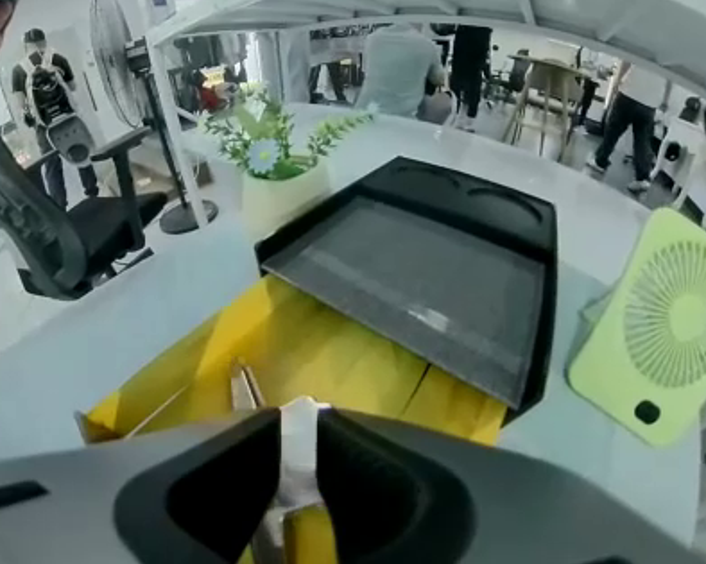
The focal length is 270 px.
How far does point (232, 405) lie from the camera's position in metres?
0.176

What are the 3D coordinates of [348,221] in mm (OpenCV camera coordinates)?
(-3, -58, 253)

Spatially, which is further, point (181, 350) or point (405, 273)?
point (405, 273)

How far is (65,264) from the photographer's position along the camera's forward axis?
20.42 inches

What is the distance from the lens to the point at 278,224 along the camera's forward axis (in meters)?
0.314

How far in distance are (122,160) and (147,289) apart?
2.292ft

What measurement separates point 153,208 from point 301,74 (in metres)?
0.995

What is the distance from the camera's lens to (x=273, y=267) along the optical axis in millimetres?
202

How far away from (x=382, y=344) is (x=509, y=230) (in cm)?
15.3

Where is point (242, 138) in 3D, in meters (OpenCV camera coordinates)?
(-0.116, -0.158, 0.255)

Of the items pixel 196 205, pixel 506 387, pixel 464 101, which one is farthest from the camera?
pixel 464 101

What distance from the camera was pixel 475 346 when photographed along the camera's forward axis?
0.164 m

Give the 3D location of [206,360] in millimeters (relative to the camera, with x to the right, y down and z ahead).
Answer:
(-112, 63, 186)

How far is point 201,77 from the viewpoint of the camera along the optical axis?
282.7cm

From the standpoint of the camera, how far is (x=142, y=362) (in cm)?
18.8

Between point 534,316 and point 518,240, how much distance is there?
0.246ft

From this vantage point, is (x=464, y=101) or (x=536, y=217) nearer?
(x=536, y=217)

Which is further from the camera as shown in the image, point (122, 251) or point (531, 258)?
point (122, 251)

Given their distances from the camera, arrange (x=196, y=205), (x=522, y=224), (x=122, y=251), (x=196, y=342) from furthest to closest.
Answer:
(x=196, y=205), (x=122, y=251), (x=522, y=224), (x=196, y=342)

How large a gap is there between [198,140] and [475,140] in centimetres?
90.8

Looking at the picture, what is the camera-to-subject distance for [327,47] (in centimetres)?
157.3

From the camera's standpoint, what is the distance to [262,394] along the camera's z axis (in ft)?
0.613

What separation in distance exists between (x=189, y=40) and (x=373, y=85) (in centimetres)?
332.2
